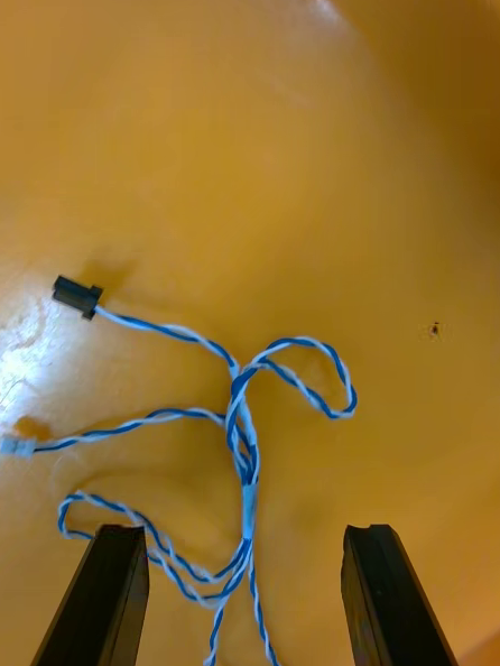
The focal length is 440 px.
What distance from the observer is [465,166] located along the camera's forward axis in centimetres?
10.4

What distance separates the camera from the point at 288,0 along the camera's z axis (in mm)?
93

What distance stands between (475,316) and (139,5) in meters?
0.108

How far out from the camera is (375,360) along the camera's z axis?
0.118 m

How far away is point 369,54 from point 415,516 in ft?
0.409

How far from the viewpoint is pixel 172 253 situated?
0.108 metres

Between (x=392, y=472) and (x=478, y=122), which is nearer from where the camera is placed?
(x=478, y=122)

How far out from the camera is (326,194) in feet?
0.344

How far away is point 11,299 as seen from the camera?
0.110m

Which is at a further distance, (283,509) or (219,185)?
(283,509)

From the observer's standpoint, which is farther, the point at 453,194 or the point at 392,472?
the point at 392,472

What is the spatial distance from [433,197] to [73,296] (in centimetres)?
8.9

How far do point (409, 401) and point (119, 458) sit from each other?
8.2 cm

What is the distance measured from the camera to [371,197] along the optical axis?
10.5 cm

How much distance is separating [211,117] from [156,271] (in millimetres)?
38

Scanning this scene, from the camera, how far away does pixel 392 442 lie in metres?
0.125

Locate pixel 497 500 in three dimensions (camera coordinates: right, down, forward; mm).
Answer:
(74, 50, 132)

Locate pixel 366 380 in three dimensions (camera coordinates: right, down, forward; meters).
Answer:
(0.031, 0.013, 0.119)

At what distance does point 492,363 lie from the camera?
0.390 ft

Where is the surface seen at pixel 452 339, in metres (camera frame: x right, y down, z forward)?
(0.053, 0.002, 0.116)

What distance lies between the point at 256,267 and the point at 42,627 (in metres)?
0.135
